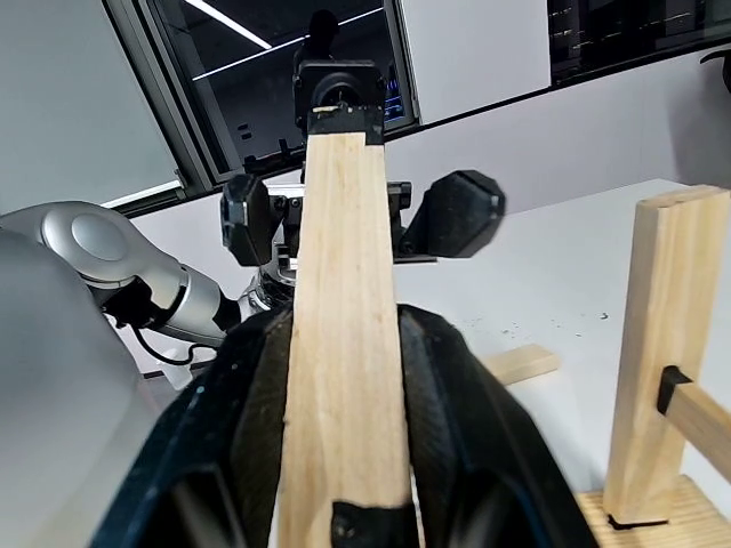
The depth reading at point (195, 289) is 37.9 cm.
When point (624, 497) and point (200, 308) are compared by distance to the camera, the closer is point (624, 497).
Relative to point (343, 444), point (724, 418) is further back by 8.5 cm.
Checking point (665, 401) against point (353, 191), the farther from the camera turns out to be point (665, 401).
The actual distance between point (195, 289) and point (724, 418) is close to 41.8 cm.
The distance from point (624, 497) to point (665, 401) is 7.6 cm.
